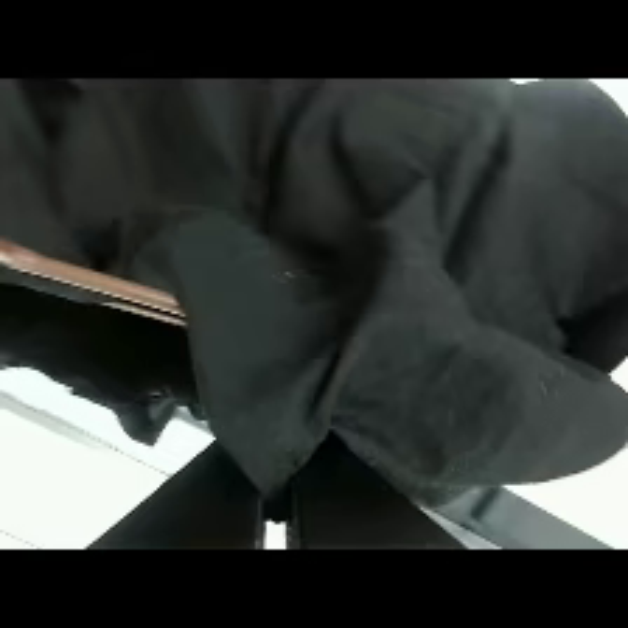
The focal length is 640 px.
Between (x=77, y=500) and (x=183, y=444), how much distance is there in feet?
0.283

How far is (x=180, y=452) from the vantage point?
1.471 ft

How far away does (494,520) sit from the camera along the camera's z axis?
1.550 feet

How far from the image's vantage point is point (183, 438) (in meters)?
0.445

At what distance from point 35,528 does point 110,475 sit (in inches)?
2.57

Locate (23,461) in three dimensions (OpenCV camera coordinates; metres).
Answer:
(-0.172, 0.078, 0.444)

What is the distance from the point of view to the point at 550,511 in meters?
0.474

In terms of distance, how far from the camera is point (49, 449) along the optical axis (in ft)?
1.459

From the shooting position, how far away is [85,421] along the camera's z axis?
0.441 m

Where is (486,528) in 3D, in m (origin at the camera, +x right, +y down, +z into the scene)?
(0.158, 0.133, 0.474)

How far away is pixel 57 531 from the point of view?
17.90 inches

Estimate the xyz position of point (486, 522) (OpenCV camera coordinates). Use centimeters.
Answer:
(15.7, 12.9, 47.3)

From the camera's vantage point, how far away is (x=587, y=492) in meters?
0.470

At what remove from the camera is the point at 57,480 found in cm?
45.1
